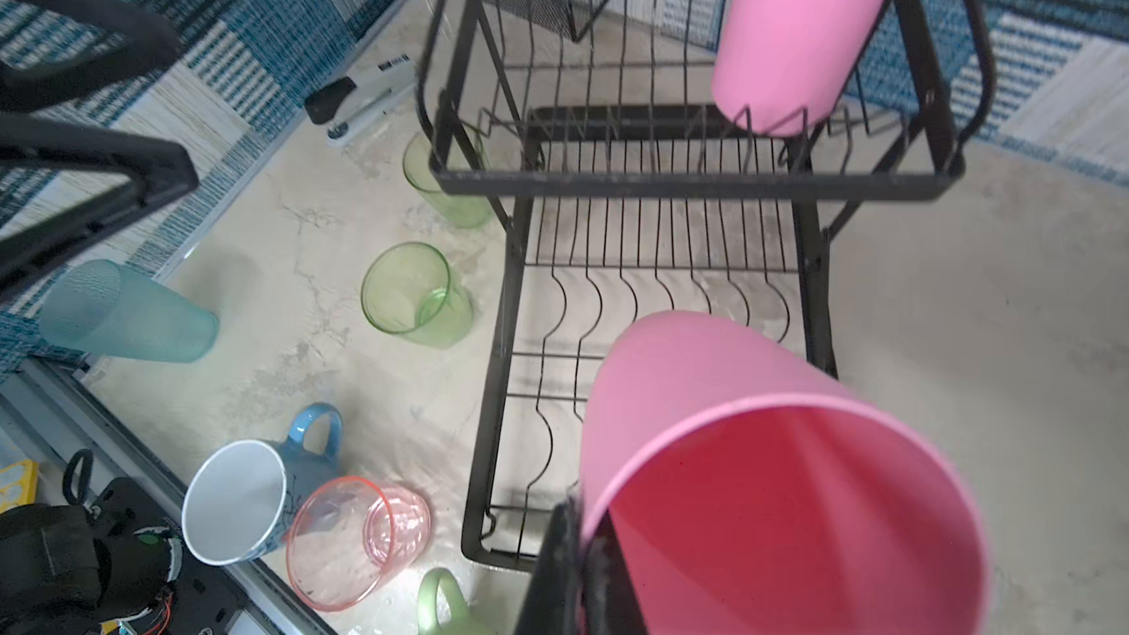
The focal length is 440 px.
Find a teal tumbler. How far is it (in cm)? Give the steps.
Location: (105, 291)
Endpoints: (121, 356), (138, 273)
Size in pixels = √((138 − 121)² + (356 − 273)²) = 85 px
Real size ≈ 7.9 cm
Depth = focal length × real size ÷ size in pixels = 440 × 7.9 ÷ 85 = 40.9 cm
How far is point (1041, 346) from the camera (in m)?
0.405
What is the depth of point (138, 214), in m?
0.141
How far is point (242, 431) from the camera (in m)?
0.461
